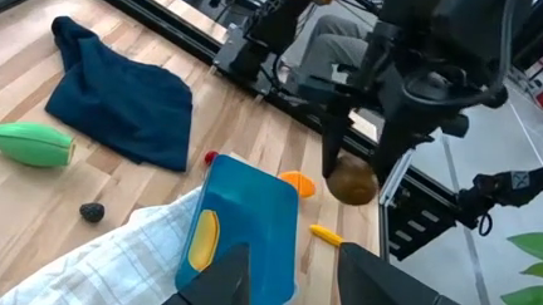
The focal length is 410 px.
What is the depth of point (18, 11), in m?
0.638
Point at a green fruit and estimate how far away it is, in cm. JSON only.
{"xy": [28, 141], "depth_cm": 46.1}
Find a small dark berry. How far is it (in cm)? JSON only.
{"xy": [92, 210], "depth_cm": 47.5}
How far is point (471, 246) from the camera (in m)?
2.975
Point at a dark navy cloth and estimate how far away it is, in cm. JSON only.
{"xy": [120, 99], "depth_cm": 60.2}
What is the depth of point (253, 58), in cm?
80.6
